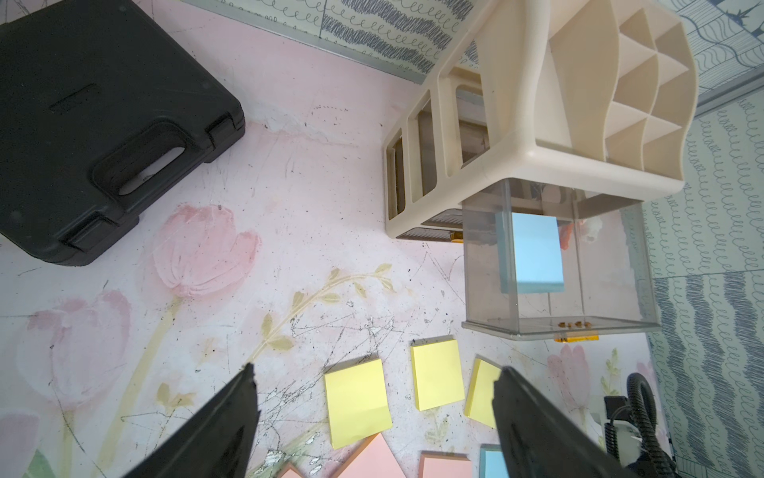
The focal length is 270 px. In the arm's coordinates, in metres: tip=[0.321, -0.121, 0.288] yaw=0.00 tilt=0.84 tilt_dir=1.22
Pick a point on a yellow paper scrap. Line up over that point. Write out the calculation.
Yellow paper scrap: pixel (478, 409)
Going straight down, the gripper lands at: (299, 340)
Error right in the picture ≈ 0.262 m
Error up in the picture ≈ -0.094 m
Picture right, in the arm's axes = (cos(yaw), sin(yaw)) = (cos(0.00), sin(0.00)) = (1.000, 0.000)
Picture up, in the arm's axes = (-sin(yaw), cos(yaw)) = (0.000, 1.000)
Move = error right * picture right + error up * picture up = 0.262 * (1.000, 0.000) + (-0.094) * (0.000, 1.000) = (0.262, -0.094) m
New position = tip + move = (0.321, -0.121) + (0.262, -0.094) = (0.583, -0.215) m
Length of the move = sqrt(0.262^2 + (-0.094)^2) = 0.278 m
Lined up before moving (within 0.02 m)? 0.278 >= 0.02, so no
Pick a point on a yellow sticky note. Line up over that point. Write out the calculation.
Yellow sticky note: pixel (356, 394)
Going straight down, the gripper lands at: (299, 340)
Error right in the picture ≈ 0.074 m
Error up in the picture ≈ -0.061 m
Picture right, in the arm's axes = (cos(yaw), sin(yaw)) = (cos(0.00), sin(0.00)) = (1.000, 0.000)
Picture up, in the arm's axes = (-sin(yaw), cos(yaw)) = (0.000, 1.000)
Move = error right * picture right + error up * picture up = 0.074 * (1.000, 0.000) + (-0.061) * (0.000, 1.000) = (0.074, -0.061) m
New position = tip + move = (0.321, -0.121) + (0.074, -0.061) = (0.395, -0.182) m
Length of the move = sqrt(0.074^2 + (-0.061)^2) = 0.096 m
Lined up before moving (within 0.02 m)? 0.096 >= 0.02, so no
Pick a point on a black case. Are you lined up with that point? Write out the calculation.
Black case: pixel (107, 95)
Going straight down, the gripper lands at: (299, 340)
Error right in the picture ≈ -0.211 m
Error up in the picture ≈ 0.222 m
Picture right, in the arm's axes = (cos(yaw), sin(yaw)) = (cos(0.00), sin(0.00)) = (1.000, 0.000)
Picture up, in the arm's axes = (-sin(yaw), cos(yaw)) = (0.000, 1.000)
Move = error right * picture right + error up * picture up = -0.211 * (1.000, 0.000) + 0.222 * (0.000, 1.000) = (-0.211, 0.222) m
New position = tip + move = (0.321, -0.121) + (-0.211, 0.222) = (0.110, 0.101) m
Length of the move = sqrt((-0.211)^2 + 0.222^2) = 0.306 m
Lined up (within 0.02 m)? 0.306 >= 0.02, so no
